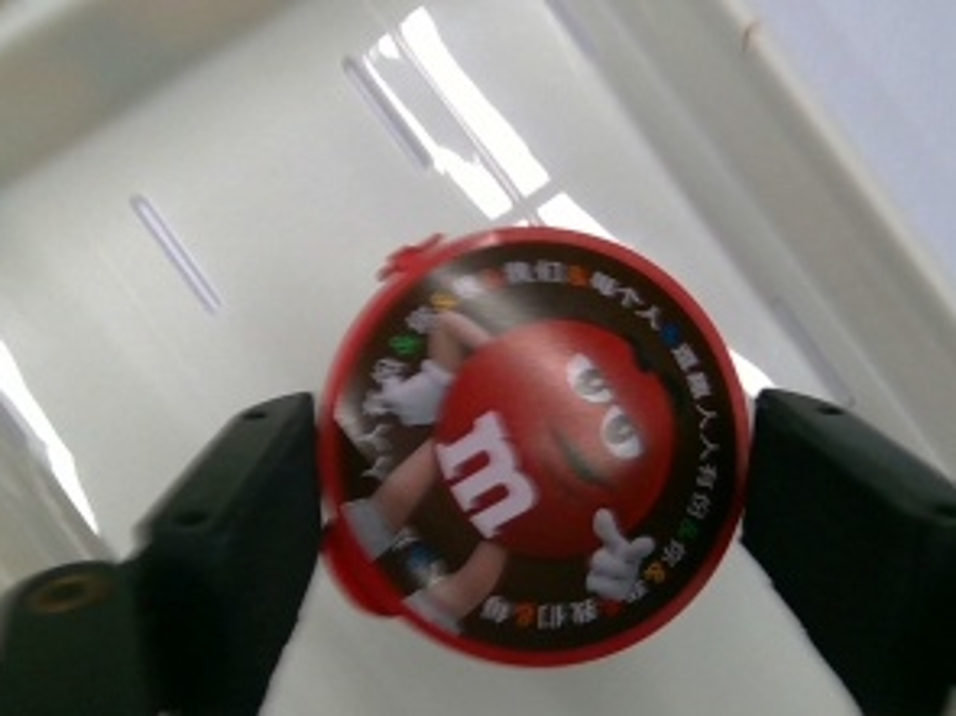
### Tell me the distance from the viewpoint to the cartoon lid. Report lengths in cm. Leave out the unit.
9.2

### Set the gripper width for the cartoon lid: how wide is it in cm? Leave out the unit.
5.6

